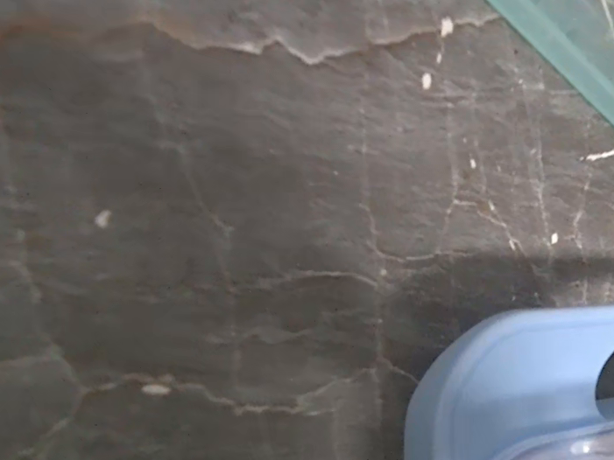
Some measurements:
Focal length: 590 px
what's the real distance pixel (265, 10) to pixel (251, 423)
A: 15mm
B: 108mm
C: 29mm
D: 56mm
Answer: D
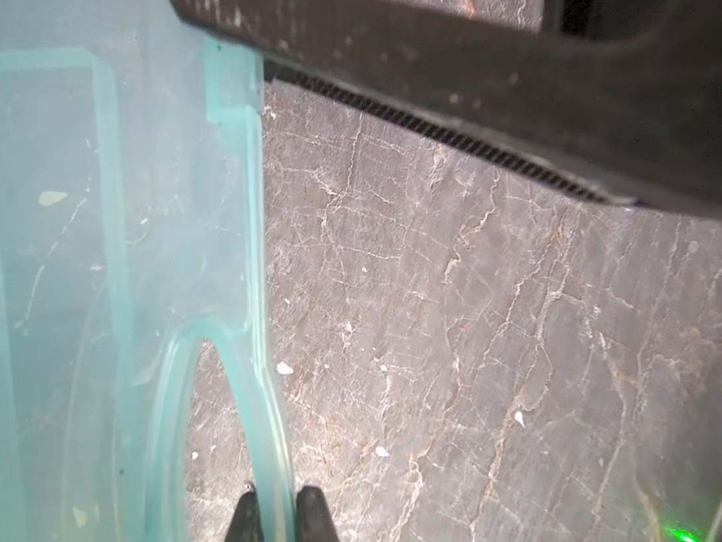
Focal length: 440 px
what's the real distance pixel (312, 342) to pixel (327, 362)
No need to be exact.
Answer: 10mm
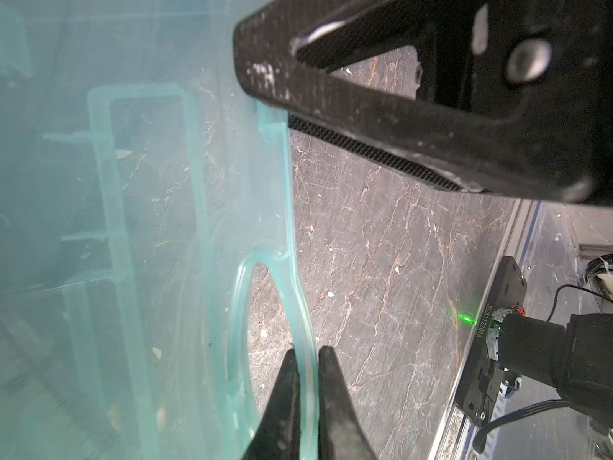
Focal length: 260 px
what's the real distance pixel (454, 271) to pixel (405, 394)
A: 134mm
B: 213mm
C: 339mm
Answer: A
